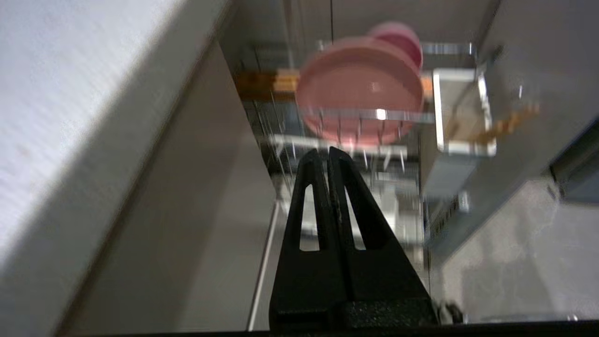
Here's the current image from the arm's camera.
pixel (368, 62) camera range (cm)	49.9
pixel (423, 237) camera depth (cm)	87.4
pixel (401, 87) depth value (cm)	50.7
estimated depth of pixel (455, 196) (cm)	61.7
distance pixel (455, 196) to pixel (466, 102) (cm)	20.1
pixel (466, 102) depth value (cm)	51.2
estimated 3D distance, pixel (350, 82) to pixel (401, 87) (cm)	8.6
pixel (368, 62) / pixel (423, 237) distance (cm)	58.0
